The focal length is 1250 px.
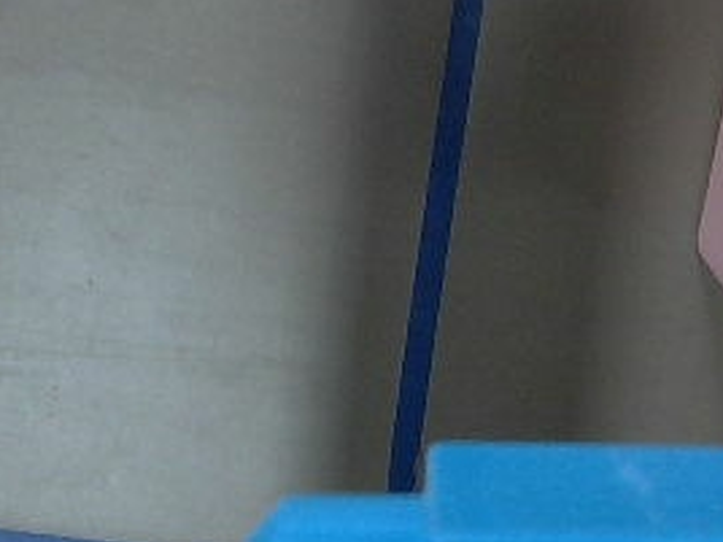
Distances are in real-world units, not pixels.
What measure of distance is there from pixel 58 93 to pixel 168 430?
0.12 metres

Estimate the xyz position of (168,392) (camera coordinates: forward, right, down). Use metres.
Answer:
(0.451, -0.068, 0.043)

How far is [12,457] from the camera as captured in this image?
1.497 feet

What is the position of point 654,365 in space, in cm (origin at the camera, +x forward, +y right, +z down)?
(44.9, 10.5, 3.4)

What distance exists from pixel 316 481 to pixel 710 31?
0.21 metres

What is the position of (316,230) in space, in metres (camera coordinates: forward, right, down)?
(0.438, -0.015, -0.014)

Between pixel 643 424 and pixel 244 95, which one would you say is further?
pixel 643 424

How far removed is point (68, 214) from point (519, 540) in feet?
1.11

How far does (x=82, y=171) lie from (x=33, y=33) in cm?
4.9

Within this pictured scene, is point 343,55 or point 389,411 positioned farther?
point 389,411

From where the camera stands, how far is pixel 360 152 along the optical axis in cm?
43.1

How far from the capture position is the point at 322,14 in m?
0.42

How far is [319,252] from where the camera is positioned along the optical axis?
439mm

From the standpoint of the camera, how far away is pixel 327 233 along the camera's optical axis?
43.8 centimetres

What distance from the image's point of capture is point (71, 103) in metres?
0.43

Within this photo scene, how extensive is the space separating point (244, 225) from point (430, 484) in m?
0.31

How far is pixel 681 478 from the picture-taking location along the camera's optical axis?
13.3 centimetres

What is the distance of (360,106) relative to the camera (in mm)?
427

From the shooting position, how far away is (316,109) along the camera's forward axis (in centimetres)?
42.8

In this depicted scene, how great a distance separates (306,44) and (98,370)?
5.38 inches

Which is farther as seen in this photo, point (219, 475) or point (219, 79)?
point (219, 475)
